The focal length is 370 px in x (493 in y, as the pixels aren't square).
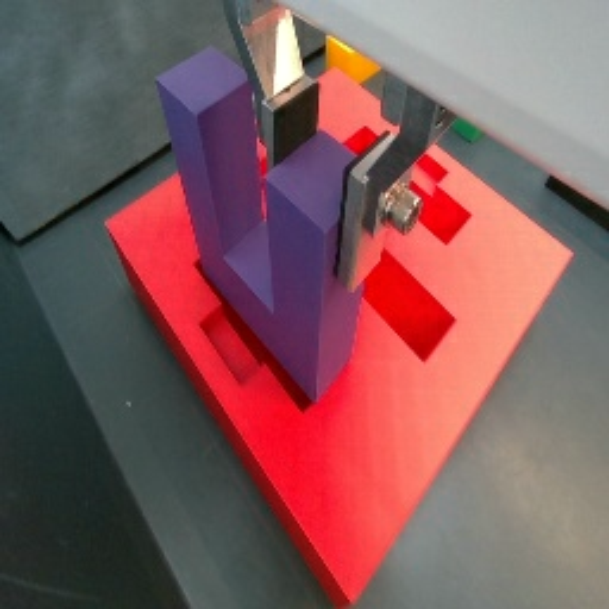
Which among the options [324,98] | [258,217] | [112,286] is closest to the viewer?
[258,217]

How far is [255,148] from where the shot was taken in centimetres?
19.0

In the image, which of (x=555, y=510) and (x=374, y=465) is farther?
(x=555, y=510)

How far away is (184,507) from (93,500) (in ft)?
0.169

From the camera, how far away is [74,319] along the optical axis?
0.281 metres

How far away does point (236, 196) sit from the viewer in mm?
195

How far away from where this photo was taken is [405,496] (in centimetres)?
18.0

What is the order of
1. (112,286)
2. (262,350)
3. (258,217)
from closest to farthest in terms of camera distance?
(258,217) → (262,350) → (112,286)

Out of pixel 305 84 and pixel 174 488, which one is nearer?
pixel 305 84

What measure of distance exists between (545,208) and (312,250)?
1.043 feet

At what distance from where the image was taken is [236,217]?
203 mm

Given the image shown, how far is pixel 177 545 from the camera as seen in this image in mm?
215

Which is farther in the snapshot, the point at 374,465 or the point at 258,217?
the point at 258,217

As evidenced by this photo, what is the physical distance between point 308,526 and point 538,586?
145mm

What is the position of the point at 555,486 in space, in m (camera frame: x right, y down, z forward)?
(0.165, 0.086, 0.236)

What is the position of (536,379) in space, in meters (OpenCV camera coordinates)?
(0.175, 0.040, 0.269)

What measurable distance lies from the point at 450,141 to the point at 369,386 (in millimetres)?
273

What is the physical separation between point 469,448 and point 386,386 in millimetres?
85

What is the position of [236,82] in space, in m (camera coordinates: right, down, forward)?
(-0.027, -0.075, 0.165)

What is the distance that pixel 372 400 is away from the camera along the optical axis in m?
0.202

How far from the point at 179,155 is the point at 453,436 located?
178 mm

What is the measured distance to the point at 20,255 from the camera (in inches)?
12.06

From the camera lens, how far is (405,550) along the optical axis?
0.715 feet
